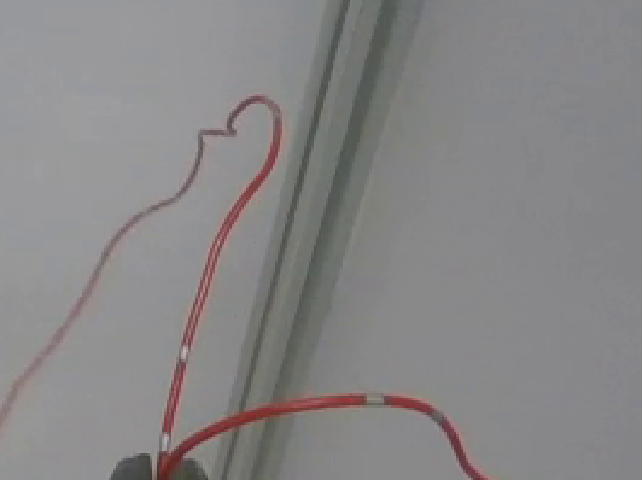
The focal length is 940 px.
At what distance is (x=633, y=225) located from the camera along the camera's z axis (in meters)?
0.379

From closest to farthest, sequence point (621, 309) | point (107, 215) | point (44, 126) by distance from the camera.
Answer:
point (621, 309) → point (44, 126) → point (107, 215)

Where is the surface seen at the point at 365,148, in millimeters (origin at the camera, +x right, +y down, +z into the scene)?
(19, -42, 462)

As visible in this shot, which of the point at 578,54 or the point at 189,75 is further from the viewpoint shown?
the point at 189,75

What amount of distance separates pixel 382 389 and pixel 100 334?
0.499ft

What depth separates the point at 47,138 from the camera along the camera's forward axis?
42.7 centimetres

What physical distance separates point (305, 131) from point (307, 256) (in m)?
0.062

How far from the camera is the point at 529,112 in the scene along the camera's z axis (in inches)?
16.33

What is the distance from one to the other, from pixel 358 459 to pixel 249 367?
3.40 inches

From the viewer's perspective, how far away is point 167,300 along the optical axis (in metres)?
0.501

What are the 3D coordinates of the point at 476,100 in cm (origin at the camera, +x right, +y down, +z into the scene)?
(6.5, -5.9, 43.7)

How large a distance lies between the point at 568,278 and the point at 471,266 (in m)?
0.051

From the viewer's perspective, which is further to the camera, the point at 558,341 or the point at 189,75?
the point at 189,75

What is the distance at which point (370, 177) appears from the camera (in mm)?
493

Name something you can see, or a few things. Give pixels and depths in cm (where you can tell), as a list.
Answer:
- metal corner post [353,109]: 45.7 cm
- red wire [203,278]

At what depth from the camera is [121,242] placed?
0.471 metres

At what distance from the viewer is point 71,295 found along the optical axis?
0.474 m

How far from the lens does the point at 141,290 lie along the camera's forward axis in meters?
0.490
